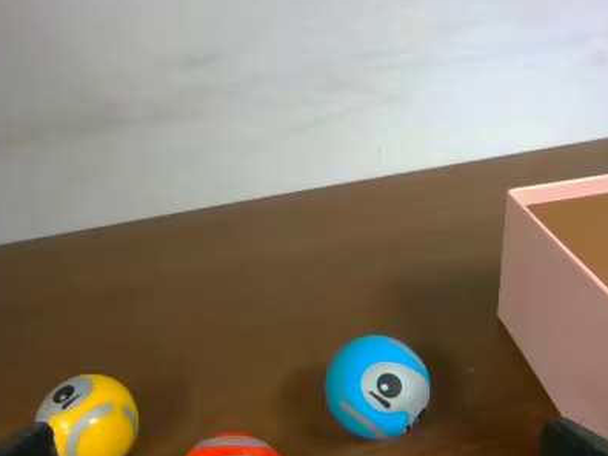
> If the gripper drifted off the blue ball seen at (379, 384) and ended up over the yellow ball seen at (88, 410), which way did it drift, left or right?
left
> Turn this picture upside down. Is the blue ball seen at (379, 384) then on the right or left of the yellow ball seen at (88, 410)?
left
